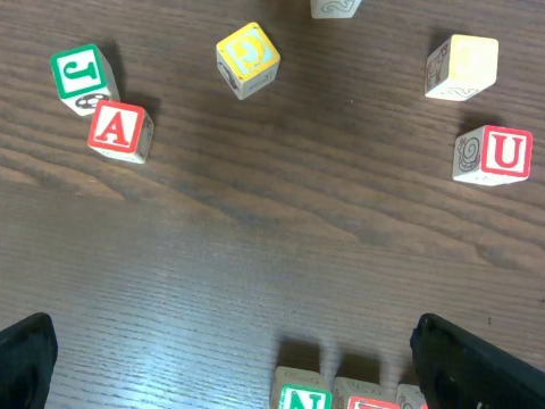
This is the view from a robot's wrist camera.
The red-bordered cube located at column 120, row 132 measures 3.7 cm across.
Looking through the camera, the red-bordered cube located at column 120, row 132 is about 22.3 cm away.
